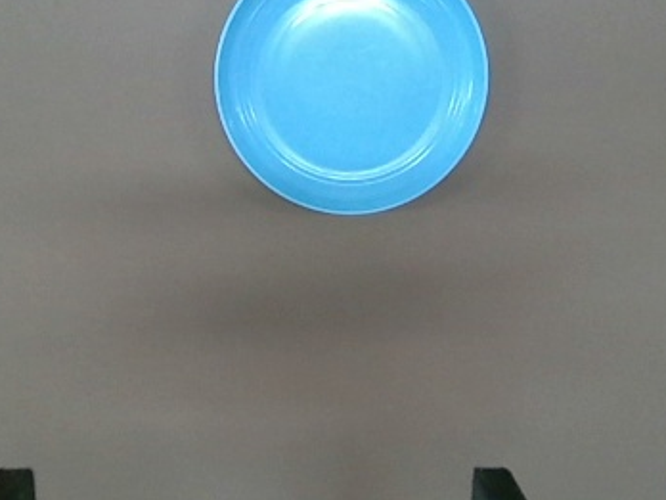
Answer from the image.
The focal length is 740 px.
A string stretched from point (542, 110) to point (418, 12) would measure 12.1 cm.
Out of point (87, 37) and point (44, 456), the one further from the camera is point (44, 456).
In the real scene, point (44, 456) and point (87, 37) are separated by 36.6 cm, point to point.
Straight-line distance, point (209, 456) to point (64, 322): 17.1 cm.
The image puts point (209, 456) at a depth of 65.2 cm.
